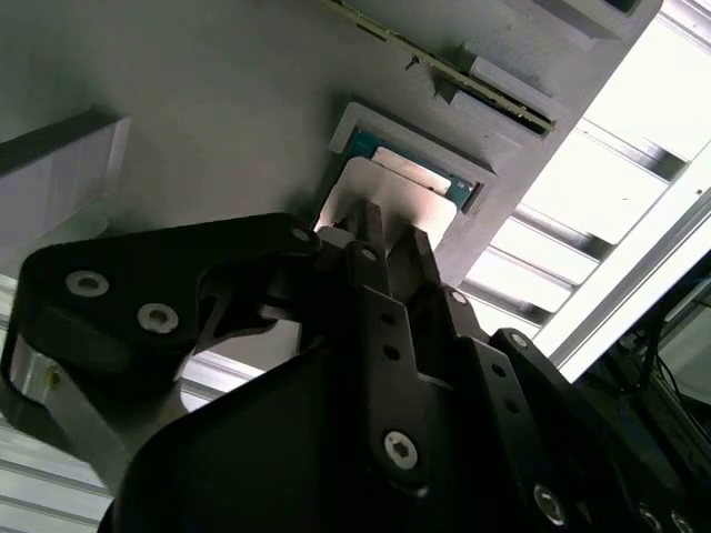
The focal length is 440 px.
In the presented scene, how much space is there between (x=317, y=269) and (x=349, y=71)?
0.234 ft

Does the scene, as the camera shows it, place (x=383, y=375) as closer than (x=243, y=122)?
Yes

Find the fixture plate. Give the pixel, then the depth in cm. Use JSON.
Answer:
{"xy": [200, 112], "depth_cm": 15.3}

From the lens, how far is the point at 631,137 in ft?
0.527

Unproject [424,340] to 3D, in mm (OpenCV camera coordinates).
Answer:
(19, 21, 120)

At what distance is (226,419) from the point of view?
66 millimetres

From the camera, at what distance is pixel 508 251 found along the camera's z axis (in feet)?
0.612

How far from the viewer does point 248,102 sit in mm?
151

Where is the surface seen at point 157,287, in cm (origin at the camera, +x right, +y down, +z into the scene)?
(-3.5, 0.4, 7.9)

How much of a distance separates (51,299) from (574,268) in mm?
188

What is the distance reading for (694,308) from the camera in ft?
3.400

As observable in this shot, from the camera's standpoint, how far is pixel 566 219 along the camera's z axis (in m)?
0.178

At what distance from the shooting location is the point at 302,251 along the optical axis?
0.114 meters

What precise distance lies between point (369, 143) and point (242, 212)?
0.059m

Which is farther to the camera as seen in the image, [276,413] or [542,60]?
[542,60]

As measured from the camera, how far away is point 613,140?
0.528 ft

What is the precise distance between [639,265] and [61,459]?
333mm

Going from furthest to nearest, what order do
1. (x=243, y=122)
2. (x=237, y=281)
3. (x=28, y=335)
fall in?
(x=243, y=122), (x=237, y=281), (x=28, y=335)

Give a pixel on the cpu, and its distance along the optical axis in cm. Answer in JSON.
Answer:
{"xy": [418, 171], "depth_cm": 14.9}
